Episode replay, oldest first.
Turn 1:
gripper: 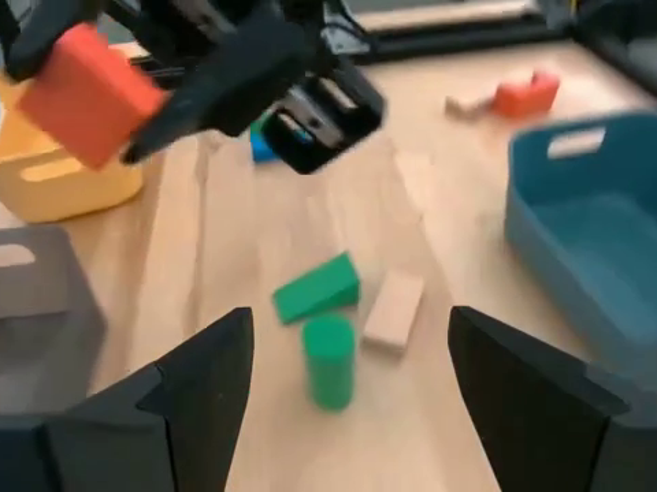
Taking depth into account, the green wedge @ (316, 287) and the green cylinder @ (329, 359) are 9.2 centimeters apart.
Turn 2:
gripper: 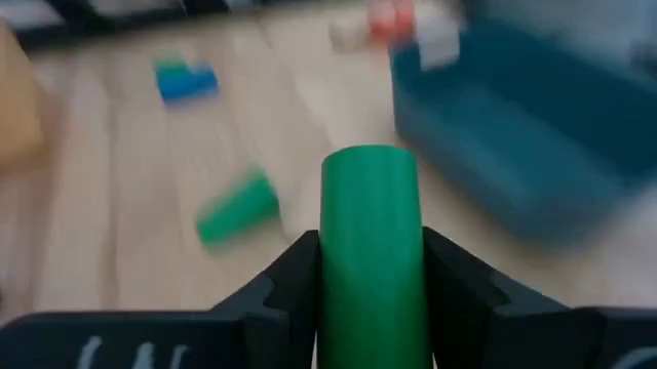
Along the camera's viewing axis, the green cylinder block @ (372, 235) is 8.2 centimeters out.
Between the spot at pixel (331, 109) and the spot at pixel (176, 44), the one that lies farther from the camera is the spot at pixel (176, 44).
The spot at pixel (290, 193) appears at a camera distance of 26.6 centimeters.
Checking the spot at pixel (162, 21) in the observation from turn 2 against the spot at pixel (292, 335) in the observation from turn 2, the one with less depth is the spot at pixel (292, 335) in the observation from turn 2.
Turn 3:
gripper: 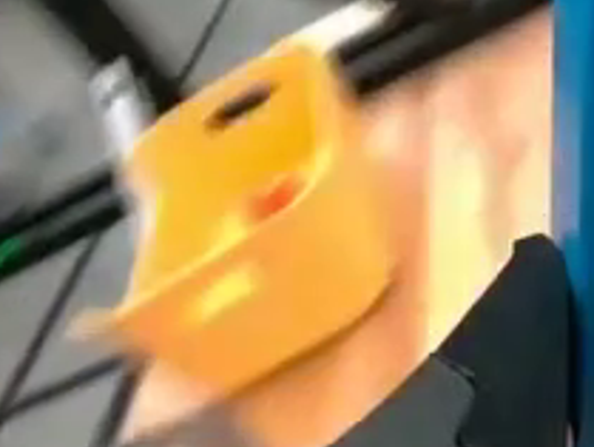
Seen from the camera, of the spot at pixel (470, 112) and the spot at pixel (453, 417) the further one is the spot at pixel (470, 112).
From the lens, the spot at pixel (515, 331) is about 7.8 centimeters away.
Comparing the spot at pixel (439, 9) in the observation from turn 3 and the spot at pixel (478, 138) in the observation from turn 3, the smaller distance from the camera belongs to the spot at pixel (478, 138) in the observation from turn 3.
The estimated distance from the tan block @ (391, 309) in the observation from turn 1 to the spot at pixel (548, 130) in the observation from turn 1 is 17.7 centimeters.
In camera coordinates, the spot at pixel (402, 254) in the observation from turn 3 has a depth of 47.6 centimeters.
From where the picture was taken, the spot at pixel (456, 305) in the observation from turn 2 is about 7.1 centimeters away.
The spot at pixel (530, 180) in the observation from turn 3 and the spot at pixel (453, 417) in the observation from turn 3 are 40.4 centimeters apart.
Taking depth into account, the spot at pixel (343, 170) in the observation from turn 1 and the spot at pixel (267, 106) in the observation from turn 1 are 25.5 centimeters apart.
